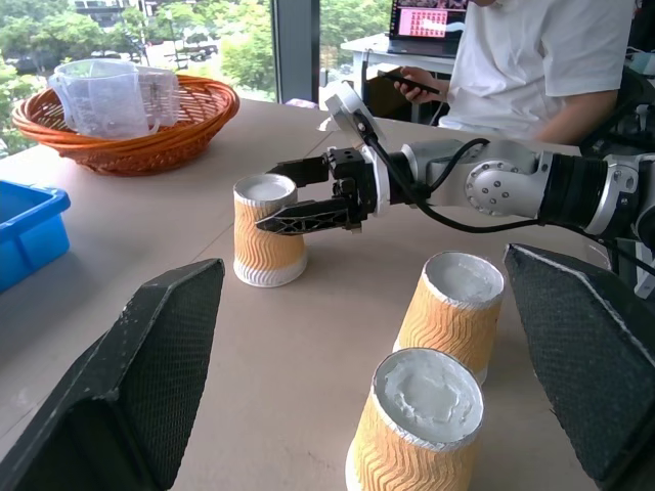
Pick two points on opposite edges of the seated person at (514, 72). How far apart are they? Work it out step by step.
Physical span ≈ 47.0 cm
Endpoints: (401, 72), (621, 72)
Span in pixels = 621 - 401 = 220 px
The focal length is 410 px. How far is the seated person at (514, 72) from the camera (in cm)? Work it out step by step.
Distance from the camera = focal length · physical span / span in pixels = 410 · 47.0 / 220 = 87.6 cm
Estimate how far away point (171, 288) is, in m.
0.074
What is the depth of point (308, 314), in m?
0.337
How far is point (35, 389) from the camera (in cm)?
27.2
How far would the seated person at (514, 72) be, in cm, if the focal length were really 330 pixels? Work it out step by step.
Distance from the camera = focal length · physical span / span in pixels = 330 · 47.0 / 220 = 70.5 cm
